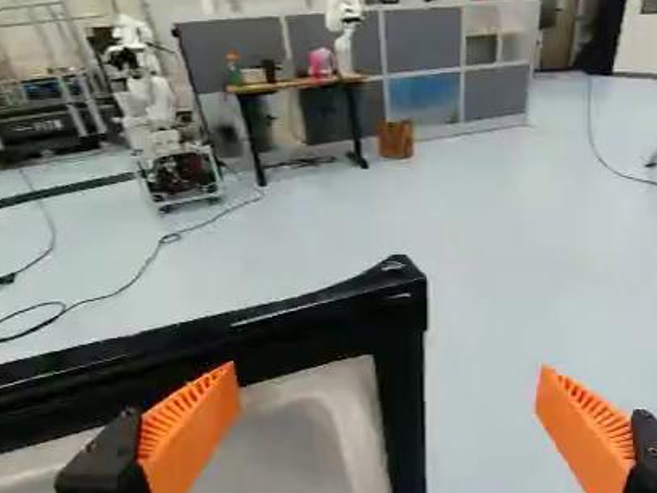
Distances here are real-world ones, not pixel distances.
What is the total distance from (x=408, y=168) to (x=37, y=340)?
2.647 m

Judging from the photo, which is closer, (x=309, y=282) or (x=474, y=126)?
(x=309, y=282)

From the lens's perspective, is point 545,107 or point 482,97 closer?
point 482,97

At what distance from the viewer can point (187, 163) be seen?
2.986 meters

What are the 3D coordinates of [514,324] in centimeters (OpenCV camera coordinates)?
(69.6, 29.1, 133.1)

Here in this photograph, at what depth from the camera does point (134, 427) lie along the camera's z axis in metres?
0.135

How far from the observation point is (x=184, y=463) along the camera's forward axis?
0.450 ft

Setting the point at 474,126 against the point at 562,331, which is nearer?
the point at 562,331

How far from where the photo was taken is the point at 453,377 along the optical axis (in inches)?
44.92

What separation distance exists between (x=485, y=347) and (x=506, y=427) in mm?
340

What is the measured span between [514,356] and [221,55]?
3274 millimetres

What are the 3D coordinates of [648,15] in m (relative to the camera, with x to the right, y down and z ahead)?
(6.081, -4.453, 6.853)

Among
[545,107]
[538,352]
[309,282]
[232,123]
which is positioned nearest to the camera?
[538,352]

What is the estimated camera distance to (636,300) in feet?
4.427

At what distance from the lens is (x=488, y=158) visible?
3.277 m

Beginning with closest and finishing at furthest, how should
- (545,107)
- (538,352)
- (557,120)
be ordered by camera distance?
(538,352), (557,120), (545,107)

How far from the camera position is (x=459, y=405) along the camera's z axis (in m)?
1.044

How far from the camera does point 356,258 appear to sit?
1.979 metres

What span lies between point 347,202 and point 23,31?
5709 millimetres

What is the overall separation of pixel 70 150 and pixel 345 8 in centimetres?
401.4

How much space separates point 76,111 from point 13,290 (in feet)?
12.286

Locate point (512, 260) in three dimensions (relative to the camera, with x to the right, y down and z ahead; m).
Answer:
(0.889, 0.064, 1.747)

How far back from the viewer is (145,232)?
268.7 centimetres
